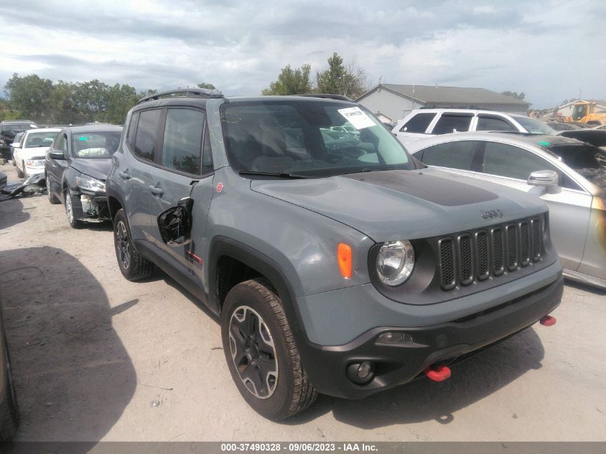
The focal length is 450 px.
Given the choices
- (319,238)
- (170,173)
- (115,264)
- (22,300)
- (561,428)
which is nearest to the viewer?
(319,238)

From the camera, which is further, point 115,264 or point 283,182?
point 115,264

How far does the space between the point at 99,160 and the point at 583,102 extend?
40042mm

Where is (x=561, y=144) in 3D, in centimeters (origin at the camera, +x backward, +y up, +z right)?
(-546, 101, 316)

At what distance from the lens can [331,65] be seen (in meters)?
41.4

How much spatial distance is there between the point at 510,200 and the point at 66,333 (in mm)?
3796

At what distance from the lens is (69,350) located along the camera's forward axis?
12.2 feet

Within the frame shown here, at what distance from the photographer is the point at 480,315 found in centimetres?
236

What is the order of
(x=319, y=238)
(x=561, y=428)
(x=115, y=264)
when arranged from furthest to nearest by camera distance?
(x=115, y=264)
(x=561, y=428)
(x=319, y=238)

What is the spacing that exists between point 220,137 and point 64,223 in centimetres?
634

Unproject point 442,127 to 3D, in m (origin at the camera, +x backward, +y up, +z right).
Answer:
(-9.60, 2.14, 3.00)

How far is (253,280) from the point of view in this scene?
2.73m

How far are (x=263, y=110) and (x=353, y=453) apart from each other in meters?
2.48

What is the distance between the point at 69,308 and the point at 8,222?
5.08 m

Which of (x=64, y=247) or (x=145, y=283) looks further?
(x=64, y=247)

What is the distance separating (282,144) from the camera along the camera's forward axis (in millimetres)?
3306

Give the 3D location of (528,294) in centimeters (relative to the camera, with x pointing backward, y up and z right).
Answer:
(-263, -40, 133)

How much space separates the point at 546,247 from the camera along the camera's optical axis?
301 centimetres

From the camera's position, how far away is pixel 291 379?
2.44m

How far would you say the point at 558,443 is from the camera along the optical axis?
2572mm

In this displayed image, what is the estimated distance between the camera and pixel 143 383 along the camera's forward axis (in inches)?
128

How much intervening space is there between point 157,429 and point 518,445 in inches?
84.1

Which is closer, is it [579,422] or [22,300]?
[579,422]
